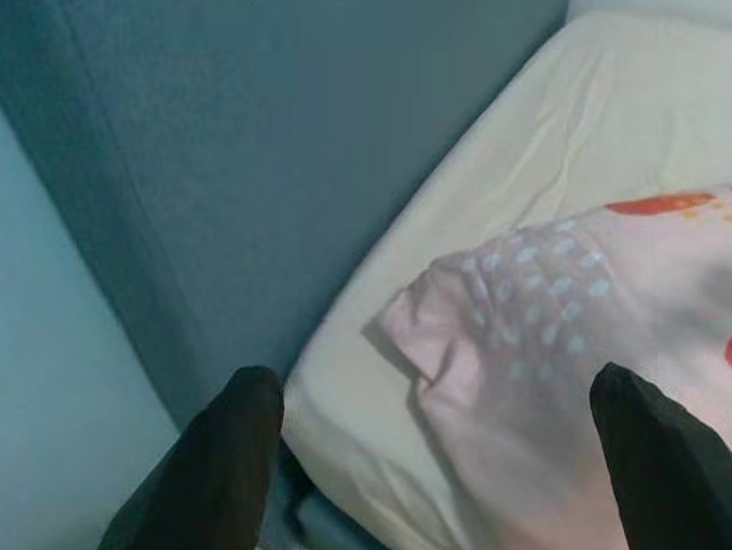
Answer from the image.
* **the pillow at <541, 327> depth value:** 36cm.
* **the spot at pixel <215, 167> distance from viewpoint:** 37cm.
* **the spot at pixel <656, 442>-the spot at pixel <523, 159> closer to camera:** The spot at pixel <656, 442>.
* **the spot at pixel <276, 532> vs the spot at pixel <422, 430> closest:** The spot at pixel <422, 430>.
* **dist the spot at pixel <523, 159> to the pillow at <541, 327>:** 39cm.
* **farther of the spot at pixel <258, 90> and the spot at pixel <167, 420>:** The spot at pixel <167, 420>.
* **d(the spot at pixel <167, 420>, the spot at pixel <258, 90>):** 36cm.
